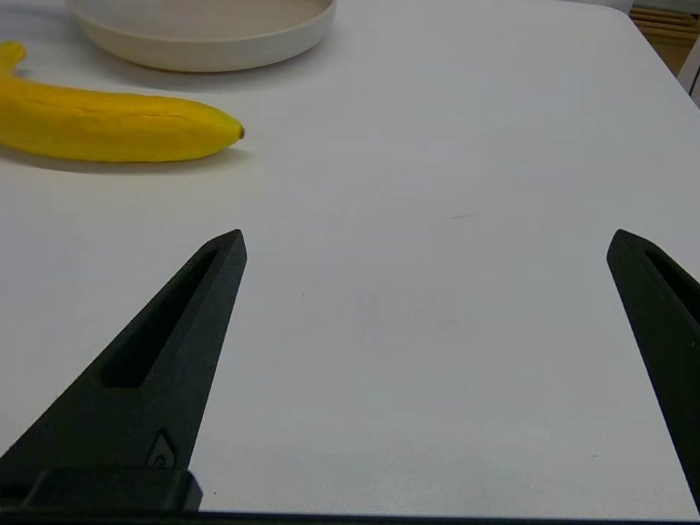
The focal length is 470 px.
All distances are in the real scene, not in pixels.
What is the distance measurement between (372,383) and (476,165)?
0.595 ft

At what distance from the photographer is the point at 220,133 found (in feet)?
0.973

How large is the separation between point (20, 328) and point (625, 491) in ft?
0.900

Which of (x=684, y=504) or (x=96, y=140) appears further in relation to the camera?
(x=96, y=140)

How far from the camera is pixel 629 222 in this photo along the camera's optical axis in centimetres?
28.5

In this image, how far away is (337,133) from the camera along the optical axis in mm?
344

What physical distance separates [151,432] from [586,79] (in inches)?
18.35

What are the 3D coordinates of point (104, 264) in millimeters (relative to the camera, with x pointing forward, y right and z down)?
(255, -128, 1)

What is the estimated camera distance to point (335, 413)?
202 millimetres

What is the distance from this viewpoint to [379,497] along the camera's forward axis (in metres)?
0.179

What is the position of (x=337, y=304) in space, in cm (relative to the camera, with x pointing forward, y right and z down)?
(24.0, -0.5, 2.1)

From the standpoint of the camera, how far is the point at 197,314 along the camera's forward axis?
9.8 centimetres

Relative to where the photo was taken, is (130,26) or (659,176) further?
(130,26)

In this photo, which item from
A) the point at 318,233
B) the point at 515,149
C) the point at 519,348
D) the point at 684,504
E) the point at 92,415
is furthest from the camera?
the point at 515,149

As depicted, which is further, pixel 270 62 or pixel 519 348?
pixel 270 62

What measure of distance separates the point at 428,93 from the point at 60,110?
0.857 feet

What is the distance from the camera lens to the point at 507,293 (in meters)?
0.246

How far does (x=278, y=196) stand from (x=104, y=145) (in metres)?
0.107

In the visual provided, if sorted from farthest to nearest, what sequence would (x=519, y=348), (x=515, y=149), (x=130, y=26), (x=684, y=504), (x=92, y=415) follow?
(x=130, y=26) > (x=515, y=149) > (x=519, y=348) > (x=684, y=504) > (x=92, y=415)

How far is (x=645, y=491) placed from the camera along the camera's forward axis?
17.9 centimetres

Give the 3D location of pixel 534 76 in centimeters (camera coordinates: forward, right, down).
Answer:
(41.9, 16.9, -17.0)

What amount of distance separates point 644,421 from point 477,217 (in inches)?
5.55

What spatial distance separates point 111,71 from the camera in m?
0.393
